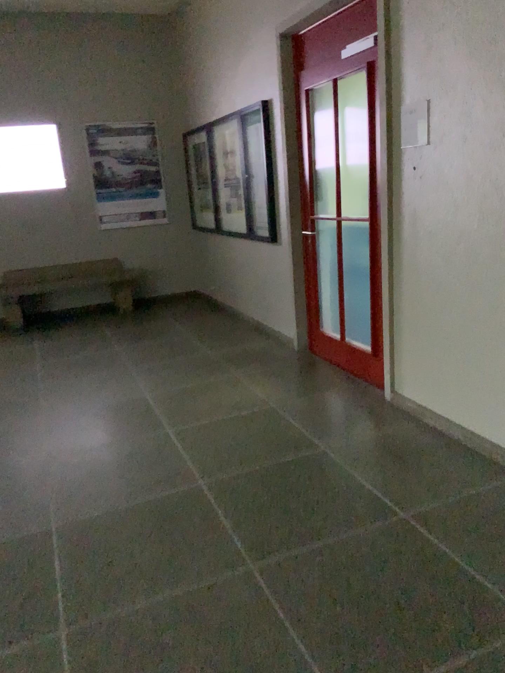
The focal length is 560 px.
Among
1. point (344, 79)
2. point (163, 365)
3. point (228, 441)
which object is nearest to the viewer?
point (228, 441)

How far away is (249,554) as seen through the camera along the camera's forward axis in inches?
85.7

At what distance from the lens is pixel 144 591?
2.02m

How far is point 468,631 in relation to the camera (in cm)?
173

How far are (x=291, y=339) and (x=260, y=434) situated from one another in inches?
60.9

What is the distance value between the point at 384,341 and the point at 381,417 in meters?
0.52

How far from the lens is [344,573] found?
6.64 ft

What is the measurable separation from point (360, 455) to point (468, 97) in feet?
5.80

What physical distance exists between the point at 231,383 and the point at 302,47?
2428mm

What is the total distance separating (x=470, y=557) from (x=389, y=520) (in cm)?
36

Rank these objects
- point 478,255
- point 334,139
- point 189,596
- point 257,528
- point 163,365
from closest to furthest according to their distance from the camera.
point 189,596 → point 257,528 → point 478,255 → point 334,139 → point 163,365

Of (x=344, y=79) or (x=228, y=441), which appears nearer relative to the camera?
(x=228, y=441)

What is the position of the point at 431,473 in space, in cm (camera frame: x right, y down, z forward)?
(85, 68, 263)

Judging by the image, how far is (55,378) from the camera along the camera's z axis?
14.6 feet

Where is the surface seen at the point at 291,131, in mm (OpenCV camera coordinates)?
(308, -1498, 4230)

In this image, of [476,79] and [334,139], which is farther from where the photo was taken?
[334,139]

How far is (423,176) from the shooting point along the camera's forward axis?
2887 millimetres

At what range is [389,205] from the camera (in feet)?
10.4

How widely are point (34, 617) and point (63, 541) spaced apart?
0.43 metres

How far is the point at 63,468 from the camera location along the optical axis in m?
2.99

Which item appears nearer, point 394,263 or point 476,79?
point 476,79

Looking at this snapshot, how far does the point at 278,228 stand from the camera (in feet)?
15.3

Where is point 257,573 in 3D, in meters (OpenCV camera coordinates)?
(0.02, 0.90, 2.07)
